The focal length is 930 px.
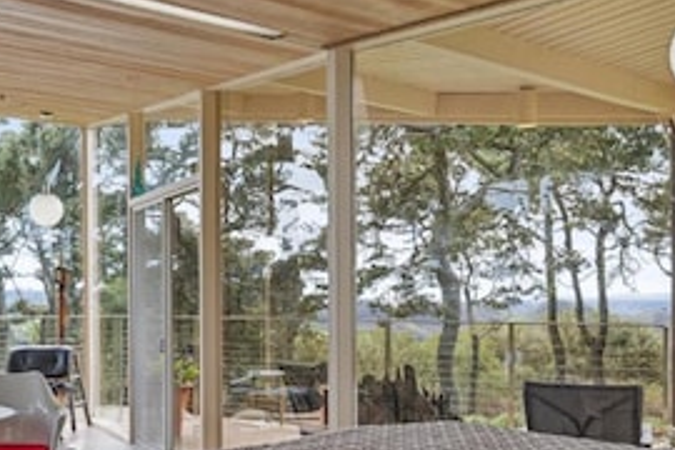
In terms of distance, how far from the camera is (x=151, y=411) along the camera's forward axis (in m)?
7.34

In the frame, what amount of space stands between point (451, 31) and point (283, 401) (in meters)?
2.51

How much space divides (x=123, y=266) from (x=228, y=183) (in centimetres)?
188

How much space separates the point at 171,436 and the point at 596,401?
370 centimetres

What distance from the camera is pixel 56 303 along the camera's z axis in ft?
27.5

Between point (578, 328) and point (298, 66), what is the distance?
8.17 feet

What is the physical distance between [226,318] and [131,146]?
2.25 metres

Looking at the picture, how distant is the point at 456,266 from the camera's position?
5.46 meters

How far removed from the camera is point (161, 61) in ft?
20.5

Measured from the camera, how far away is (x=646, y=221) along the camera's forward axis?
195 inches

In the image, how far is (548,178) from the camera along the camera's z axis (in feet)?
17.3

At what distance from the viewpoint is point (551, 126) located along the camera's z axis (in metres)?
5.38

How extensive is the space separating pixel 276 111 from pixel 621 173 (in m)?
2.42

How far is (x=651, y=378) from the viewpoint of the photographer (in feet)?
16.1

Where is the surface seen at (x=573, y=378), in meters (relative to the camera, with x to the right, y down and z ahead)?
(1.24, 0.83, 5.12)

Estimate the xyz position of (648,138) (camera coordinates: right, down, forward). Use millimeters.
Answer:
(1533, -413, 5016)

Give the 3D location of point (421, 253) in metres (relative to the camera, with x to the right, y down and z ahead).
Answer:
(0.47, 0.18, 5.56)

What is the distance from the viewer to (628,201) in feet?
16.5
